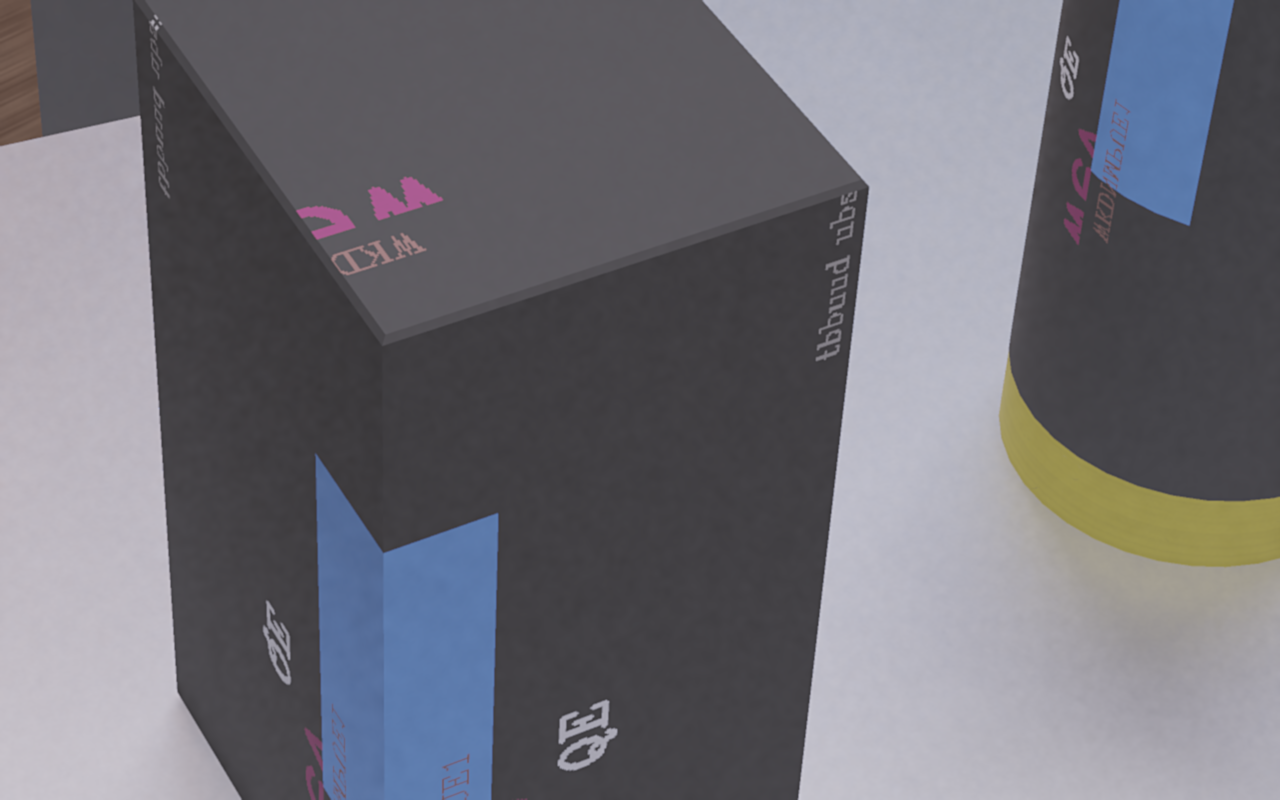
Of the surface at (132,100) and the surface at (296,625), the one sitting further away is the surface at (132,100).
Measured from the camera, the surface at (553,97) is 0.445 m away.
The camera is separated from the surface at (443,761) by 0.468 m.
The surface at (611,112) sits 0.443 m from the camera.
distance from the surface at (553,97) to the surface at (1144,169) is roughly 0.121 m
